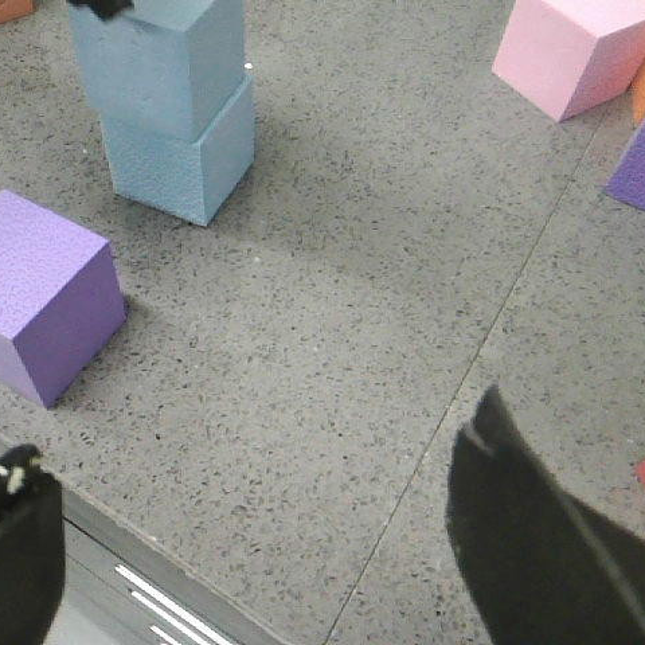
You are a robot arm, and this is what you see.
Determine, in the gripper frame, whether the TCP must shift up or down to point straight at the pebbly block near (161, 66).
Up.
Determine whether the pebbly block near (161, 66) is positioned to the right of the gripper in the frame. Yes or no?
No.
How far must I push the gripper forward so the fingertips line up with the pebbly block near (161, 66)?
Roughly 0.210m.
